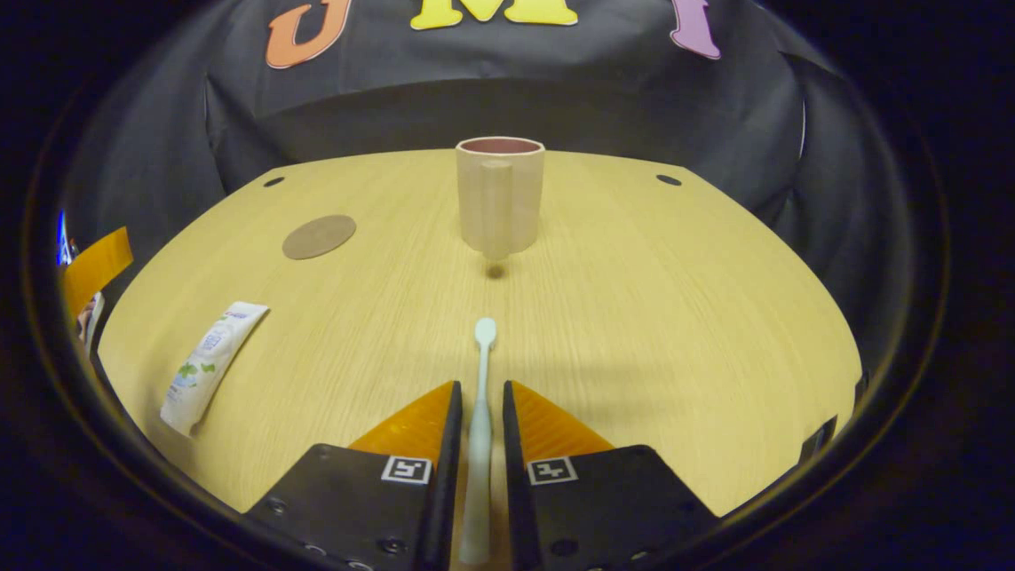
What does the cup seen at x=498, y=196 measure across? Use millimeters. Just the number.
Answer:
67
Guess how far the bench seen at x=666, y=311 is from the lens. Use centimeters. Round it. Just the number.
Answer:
19
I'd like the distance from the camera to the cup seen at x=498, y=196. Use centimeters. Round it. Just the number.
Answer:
18
